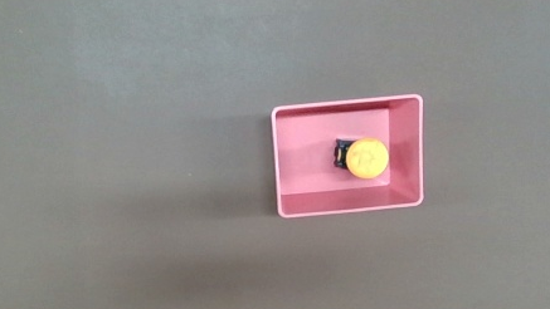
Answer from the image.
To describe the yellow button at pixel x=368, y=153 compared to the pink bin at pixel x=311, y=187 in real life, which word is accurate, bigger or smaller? Smaller.
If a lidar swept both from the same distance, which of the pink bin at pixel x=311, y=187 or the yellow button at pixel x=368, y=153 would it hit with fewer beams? The yellow button.
